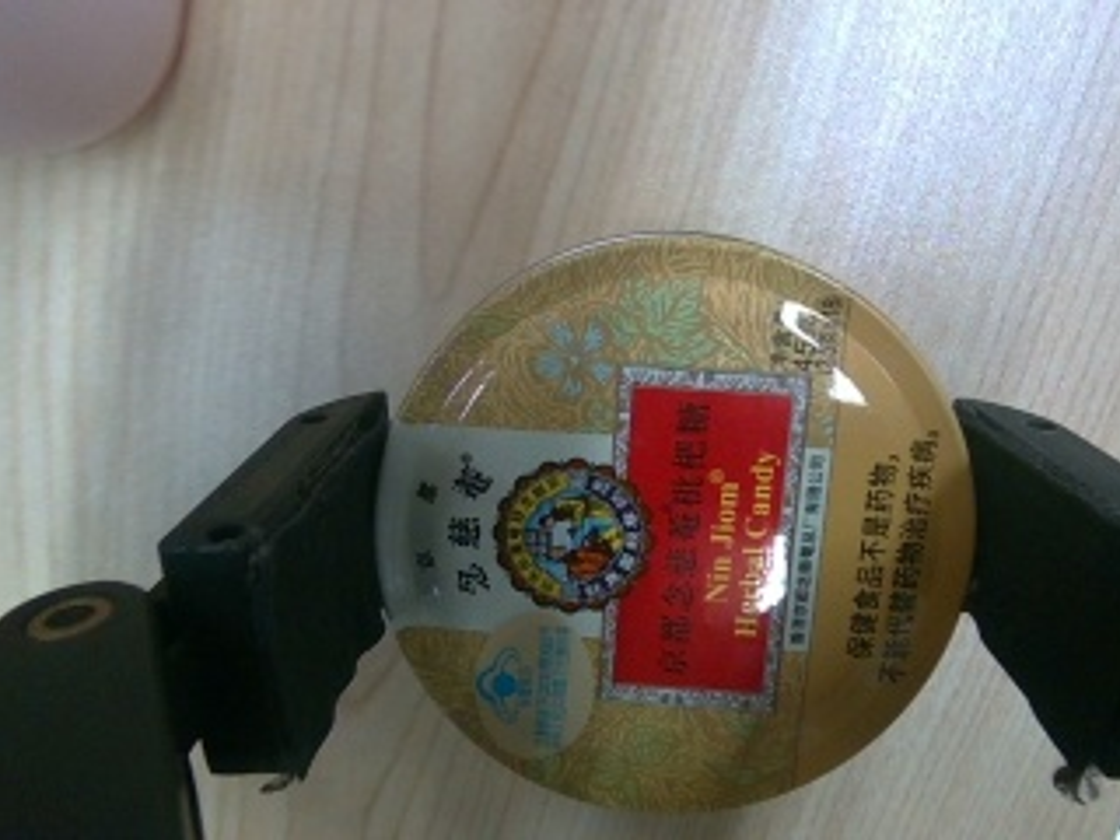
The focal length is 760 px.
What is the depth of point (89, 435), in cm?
11.6
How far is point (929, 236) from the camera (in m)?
0.104
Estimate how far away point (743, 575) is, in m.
0.085
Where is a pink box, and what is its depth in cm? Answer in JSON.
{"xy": [12, 68], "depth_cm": 8.0}
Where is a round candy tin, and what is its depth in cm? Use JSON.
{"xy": [677, 540], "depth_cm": 8.5}
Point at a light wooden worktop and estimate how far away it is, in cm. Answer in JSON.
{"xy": [1079, 194], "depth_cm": 10.2}
